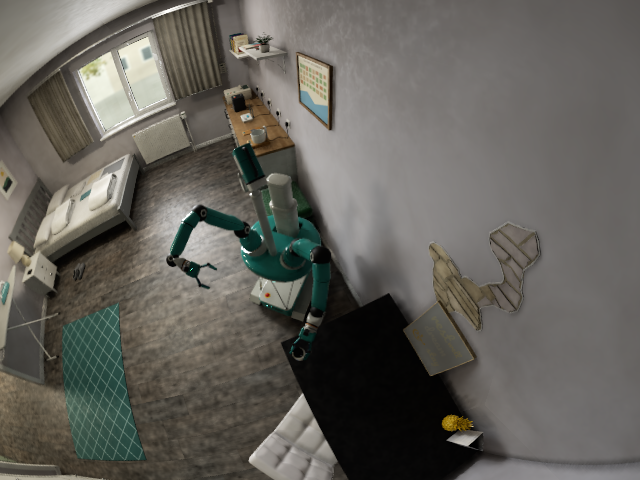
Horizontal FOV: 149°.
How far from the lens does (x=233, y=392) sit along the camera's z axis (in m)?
1.62

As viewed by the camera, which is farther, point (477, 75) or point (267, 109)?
point (267, 109)

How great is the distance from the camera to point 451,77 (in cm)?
50.0

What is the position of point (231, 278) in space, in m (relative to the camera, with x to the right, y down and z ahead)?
(-0.853, 0.371, 2.226)

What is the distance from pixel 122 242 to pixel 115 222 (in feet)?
0.97

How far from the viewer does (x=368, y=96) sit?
891mm

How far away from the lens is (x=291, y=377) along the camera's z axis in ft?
5.61

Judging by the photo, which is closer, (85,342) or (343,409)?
(343,409)

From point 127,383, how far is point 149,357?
1.337 ft

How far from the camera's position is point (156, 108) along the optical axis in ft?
9.13

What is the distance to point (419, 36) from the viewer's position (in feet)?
1.67

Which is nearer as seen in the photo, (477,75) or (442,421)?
(477,75)

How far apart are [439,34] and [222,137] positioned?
3.97 m

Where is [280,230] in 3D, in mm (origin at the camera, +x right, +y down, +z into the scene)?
(-271, -65, 1654)

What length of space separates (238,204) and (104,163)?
276.7 centimetres

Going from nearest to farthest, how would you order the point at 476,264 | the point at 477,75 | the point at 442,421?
the point at 477,75, the point at 476,264, the point at 442,421

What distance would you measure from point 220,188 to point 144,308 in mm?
1769

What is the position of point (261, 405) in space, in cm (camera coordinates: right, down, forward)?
(-45.8, 129.5, 156.6)

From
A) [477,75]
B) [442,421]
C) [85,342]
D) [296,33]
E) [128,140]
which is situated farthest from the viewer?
[128,140]

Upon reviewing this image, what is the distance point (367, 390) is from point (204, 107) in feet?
13.32

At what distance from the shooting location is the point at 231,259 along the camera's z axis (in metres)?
2.35

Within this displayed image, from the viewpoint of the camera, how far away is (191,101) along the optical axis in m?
2.94

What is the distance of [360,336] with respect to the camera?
120.5 centimetres
